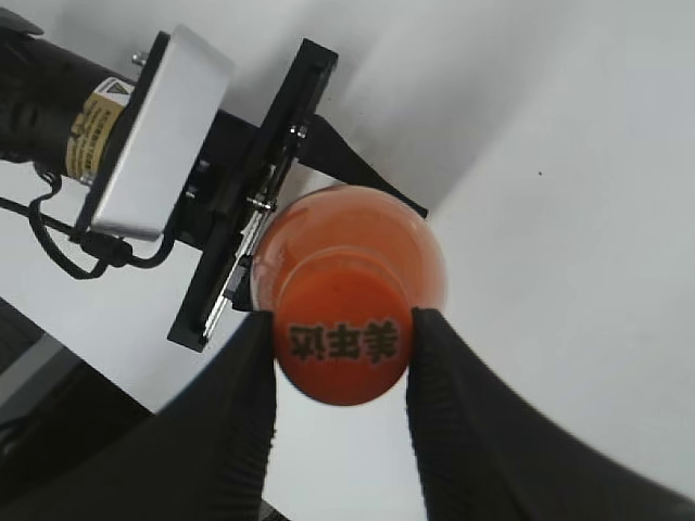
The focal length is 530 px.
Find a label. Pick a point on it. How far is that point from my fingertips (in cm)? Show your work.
Where the fingertips would meet: pixel (345, 352), depth ≈ 12.1 cm
Label: pixel (92, 125), depth ≈ 23.1 cm
Forward = object depth − fingertip depth = 23.1 − 12.1 = 11.0 cm
Right of the fingertips ≈ -11.0 cm
Down from the fingertips ≈ -7.5 cm
Distance = √(forward² + right² + down²) = √(11.0² + (-11.0)² + (-7.5)²) = 17.3 cm
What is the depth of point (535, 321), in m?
0.34
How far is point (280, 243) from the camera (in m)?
0.15
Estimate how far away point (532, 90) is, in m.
0.33
